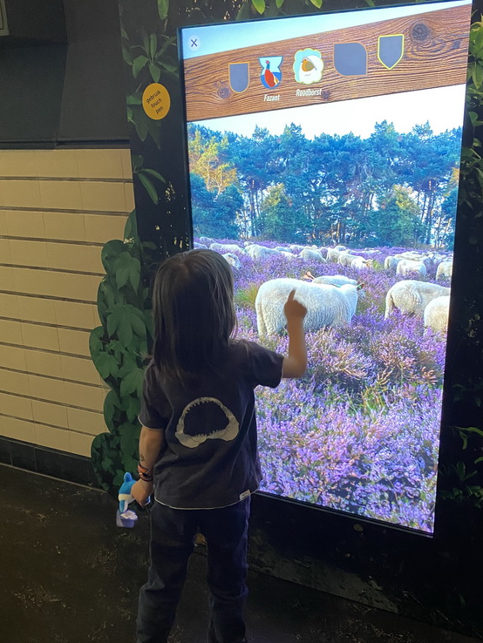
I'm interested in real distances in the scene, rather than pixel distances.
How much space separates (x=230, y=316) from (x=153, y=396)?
28cm

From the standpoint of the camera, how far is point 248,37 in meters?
1.88

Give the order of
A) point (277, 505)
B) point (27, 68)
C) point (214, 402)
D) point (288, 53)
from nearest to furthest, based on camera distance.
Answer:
point (214, 402) → point (288, 53) → point (277, 505) → point (27, 68)

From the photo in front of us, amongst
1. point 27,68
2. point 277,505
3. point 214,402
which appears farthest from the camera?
point 27,68

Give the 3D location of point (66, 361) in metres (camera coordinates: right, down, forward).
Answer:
(-0.77, 0.18, 2.85)

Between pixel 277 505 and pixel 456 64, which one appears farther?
pixel 277 505

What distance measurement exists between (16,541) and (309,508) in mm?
1227

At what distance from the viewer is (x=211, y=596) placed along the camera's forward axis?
68.8 inches

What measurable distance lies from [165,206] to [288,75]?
0.58 meters

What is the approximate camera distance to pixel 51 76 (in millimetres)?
2539

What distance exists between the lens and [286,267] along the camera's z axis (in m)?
2.00

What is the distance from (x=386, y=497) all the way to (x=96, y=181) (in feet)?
5.17

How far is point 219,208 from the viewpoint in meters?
2.08

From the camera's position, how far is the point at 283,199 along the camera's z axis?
6.41 feet

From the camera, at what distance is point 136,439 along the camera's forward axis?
2554 mm

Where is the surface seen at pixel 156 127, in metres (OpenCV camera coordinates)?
(-0.27, -0.61, 2.09)

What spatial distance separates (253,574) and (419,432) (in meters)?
0.85

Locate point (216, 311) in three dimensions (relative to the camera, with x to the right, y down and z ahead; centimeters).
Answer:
(-6, -2, 149)

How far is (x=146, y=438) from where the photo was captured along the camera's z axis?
164cm

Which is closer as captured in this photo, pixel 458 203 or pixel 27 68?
pixel 458 203

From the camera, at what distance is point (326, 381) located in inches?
78.8

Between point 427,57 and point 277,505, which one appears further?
point 277,505

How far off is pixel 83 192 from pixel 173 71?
0.74 metres
